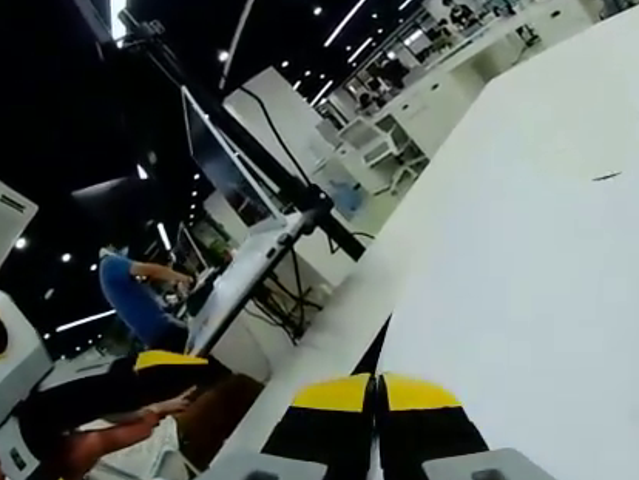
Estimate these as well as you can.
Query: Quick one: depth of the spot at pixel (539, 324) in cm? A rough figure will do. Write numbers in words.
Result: seventeen centimetres
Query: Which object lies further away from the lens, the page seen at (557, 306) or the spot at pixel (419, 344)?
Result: the spot at pixel (419, 344)
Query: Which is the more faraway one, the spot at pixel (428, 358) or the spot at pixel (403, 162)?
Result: the spot at pixel (403, 162)
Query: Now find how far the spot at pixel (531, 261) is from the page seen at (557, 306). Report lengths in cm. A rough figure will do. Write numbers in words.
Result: six centimetres
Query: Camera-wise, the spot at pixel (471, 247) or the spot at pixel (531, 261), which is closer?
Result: the spot at pixel (531, 261)
